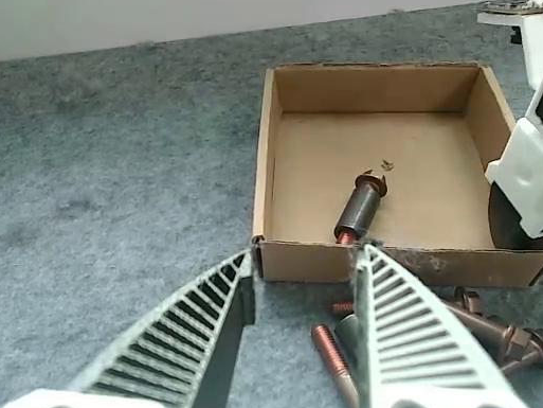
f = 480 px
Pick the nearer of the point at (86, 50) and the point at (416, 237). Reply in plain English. That would be the point at (416, 237).
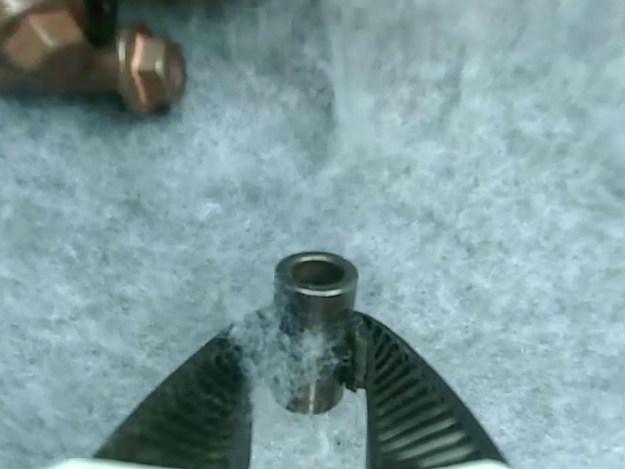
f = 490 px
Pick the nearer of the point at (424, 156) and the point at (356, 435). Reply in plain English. That would be the point at (424, 156).
